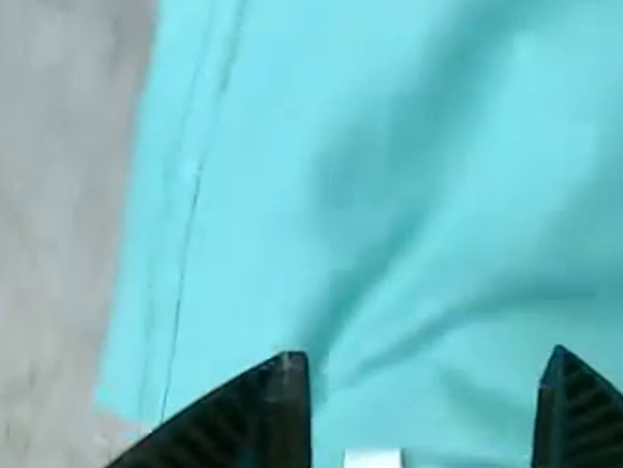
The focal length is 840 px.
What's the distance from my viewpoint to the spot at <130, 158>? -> 19.3 centimeters.
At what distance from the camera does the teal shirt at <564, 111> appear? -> 18.2 centimeters.
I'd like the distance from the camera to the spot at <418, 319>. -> 19.2 centimeters.
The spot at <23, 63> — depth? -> 19.2 centimeters.
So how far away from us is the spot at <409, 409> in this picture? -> 19.4 centimeters.
